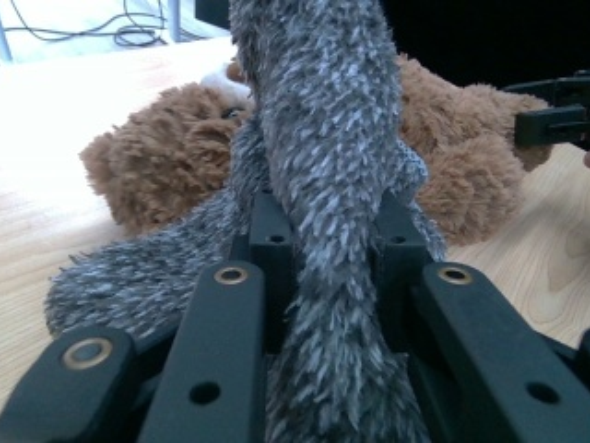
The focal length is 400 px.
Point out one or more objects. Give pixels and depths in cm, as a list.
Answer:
- bear (172, 157): 23.0 cm
- cloth (329, 157): 9.4 cm

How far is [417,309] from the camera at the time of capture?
0.078 meters

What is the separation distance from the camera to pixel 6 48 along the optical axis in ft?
5.222

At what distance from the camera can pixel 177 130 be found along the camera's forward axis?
0.233 m

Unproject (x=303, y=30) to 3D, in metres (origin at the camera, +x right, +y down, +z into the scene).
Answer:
(0.002, -0.049, 0.103)

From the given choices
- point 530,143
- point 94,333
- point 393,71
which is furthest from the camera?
point 530,143

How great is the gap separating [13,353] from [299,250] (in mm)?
193

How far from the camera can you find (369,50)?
4.03 inches

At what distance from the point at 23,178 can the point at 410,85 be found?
0.935ft

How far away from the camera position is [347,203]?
91 mm

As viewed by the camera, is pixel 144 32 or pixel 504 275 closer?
pixel 504 275

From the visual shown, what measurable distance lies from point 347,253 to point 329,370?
0.079 feet

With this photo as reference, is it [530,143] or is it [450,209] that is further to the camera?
[530,143]

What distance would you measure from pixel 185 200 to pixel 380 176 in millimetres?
164

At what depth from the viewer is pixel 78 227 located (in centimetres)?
26.8

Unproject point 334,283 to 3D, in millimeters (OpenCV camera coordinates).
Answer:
(8, 13, 84)

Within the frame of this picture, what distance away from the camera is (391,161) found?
0.105 meters

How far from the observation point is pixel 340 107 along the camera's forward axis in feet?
0.319
